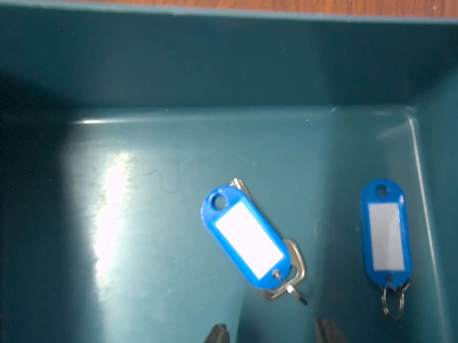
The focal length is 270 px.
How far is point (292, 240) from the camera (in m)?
0.12
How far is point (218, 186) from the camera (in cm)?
11.9
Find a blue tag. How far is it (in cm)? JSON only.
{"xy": [246, 236], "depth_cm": 11.2}
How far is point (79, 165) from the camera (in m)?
0.11
